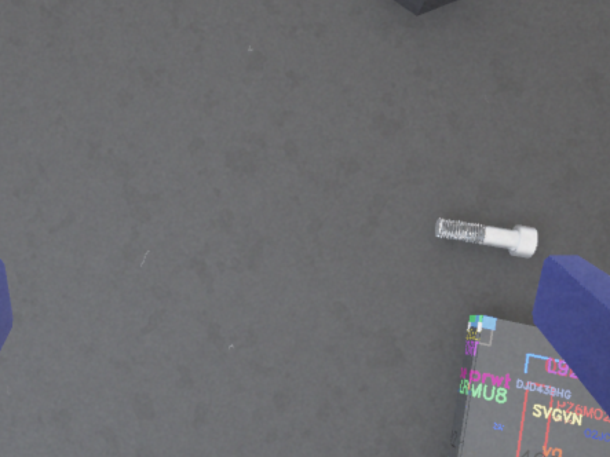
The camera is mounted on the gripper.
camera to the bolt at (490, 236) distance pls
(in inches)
10 inches
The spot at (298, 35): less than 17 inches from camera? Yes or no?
yes
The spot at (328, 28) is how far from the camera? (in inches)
11 inches
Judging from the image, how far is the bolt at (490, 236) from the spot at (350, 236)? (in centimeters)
5 centimeters
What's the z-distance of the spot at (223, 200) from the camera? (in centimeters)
26 centimeters
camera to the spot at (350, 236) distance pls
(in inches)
10 inches
